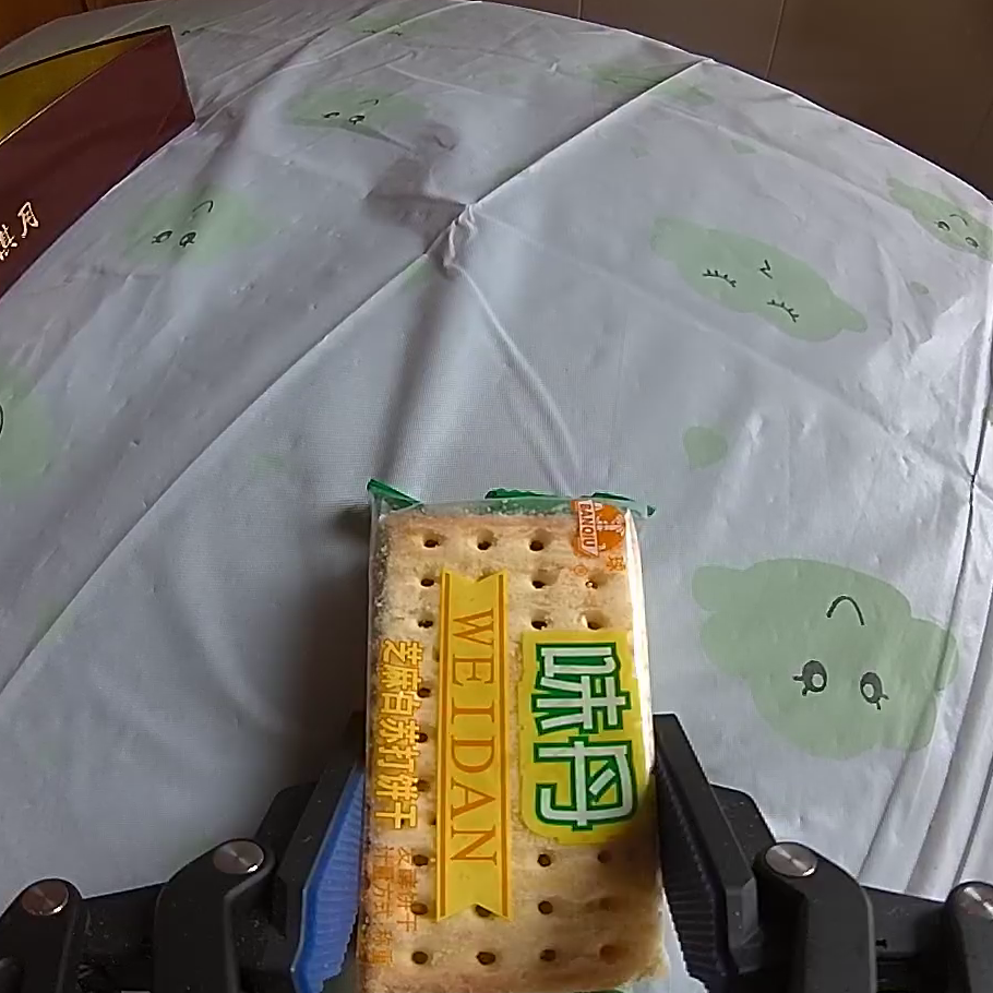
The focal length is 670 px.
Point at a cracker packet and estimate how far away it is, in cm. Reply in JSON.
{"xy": [512, 856], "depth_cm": 9.5}
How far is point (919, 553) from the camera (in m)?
0.146
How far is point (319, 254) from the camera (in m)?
0.188
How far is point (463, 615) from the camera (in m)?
0.115
